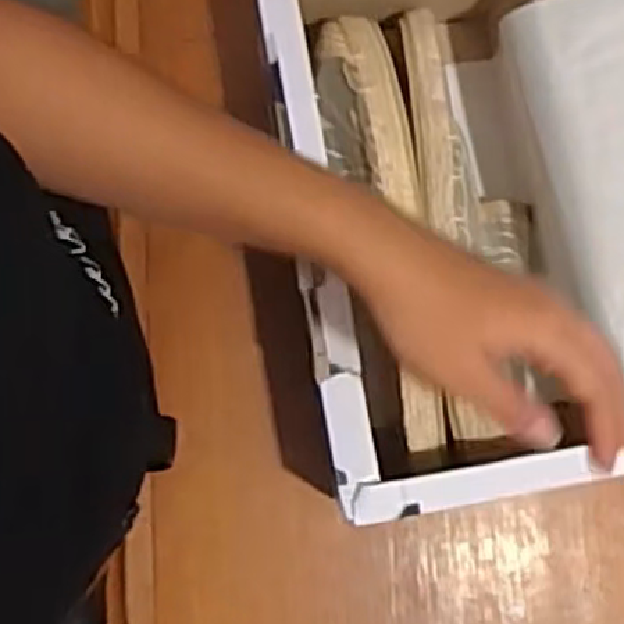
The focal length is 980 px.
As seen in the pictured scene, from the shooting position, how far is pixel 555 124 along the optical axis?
1.674 feet

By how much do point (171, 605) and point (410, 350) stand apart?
0.258 metres

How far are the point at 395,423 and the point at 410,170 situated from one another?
13.2 centimetres

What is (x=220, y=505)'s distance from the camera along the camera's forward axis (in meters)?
0.587

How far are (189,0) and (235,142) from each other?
24.3 cm

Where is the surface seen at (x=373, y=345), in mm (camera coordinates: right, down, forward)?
(32, 16, 515)

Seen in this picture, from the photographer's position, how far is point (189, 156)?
404mm

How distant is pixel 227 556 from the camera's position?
23.02 inches

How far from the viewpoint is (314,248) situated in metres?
0.402

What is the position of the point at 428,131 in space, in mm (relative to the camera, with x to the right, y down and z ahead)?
(64, -100, 531)

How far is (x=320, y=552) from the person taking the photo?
58.6cm

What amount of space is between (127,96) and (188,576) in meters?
0.295

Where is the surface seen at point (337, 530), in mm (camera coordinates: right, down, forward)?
(15, 124, 586)

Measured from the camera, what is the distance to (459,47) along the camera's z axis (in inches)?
24.37

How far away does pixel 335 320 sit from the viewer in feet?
1.671

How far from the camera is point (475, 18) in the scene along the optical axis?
61.2 cm
